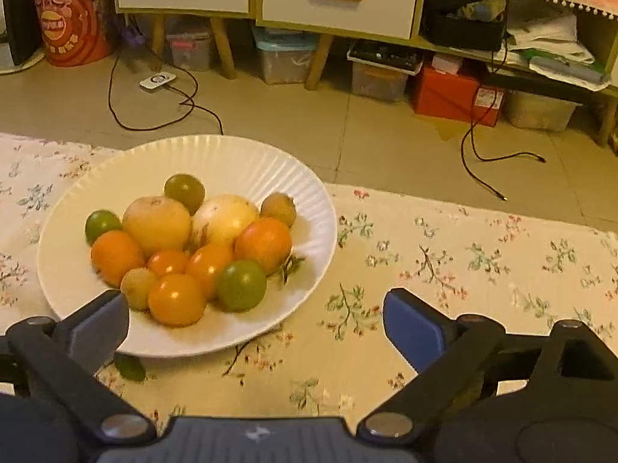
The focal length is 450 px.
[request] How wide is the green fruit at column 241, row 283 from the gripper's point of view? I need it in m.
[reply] About 0.029 m.
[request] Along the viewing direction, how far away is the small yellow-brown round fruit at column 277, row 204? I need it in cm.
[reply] About 30.6 cm.
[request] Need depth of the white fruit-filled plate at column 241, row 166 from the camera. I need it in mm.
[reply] About 365 mm.
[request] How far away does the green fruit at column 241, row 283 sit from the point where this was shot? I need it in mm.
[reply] About 253 mm.
